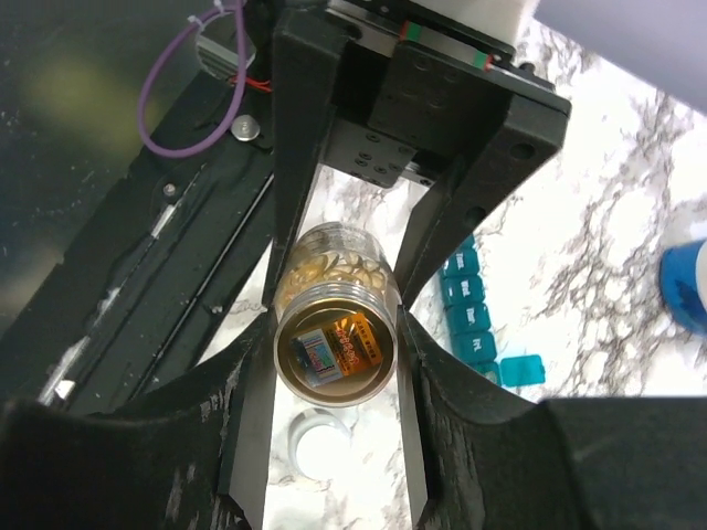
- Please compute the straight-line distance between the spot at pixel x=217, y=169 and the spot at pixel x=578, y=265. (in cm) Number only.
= 41
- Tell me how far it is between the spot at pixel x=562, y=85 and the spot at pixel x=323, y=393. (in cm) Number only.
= 55
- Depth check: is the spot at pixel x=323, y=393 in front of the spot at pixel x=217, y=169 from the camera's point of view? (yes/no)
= yes
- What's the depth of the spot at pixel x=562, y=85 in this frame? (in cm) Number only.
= 54
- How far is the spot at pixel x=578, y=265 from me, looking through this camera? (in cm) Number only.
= 49
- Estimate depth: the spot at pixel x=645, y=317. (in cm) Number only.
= 49
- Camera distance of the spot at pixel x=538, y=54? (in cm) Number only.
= 55
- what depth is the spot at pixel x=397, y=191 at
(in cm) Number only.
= 47
